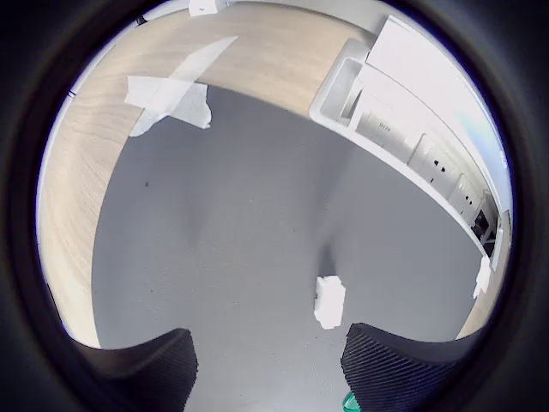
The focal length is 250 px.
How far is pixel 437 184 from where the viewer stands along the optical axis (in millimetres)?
226

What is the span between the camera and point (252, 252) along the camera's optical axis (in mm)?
134

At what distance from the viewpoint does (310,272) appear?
0.439ft

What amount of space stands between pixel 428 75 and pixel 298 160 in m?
0.15

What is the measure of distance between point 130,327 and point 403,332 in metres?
0.22

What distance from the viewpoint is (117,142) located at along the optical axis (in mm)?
135

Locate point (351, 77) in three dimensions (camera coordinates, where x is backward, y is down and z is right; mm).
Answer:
(-146, -103, 57)

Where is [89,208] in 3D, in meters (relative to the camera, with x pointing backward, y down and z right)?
(-0.133, -0.004, -0.158)

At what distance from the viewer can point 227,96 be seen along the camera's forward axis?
13.6cm

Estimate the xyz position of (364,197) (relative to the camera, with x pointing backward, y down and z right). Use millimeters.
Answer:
(-135, -9, 51)

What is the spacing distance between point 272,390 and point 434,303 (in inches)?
5.81

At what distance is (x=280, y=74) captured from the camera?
0.14 m

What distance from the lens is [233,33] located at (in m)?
0.14

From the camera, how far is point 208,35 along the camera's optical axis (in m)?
0.14

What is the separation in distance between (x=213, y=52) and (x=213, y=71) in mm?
25

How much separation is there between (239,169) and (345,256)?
7.8 centimetres

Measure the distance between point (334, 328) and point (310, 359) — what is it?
0.03m

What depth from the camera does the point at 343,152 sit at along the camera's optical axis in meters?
0.14
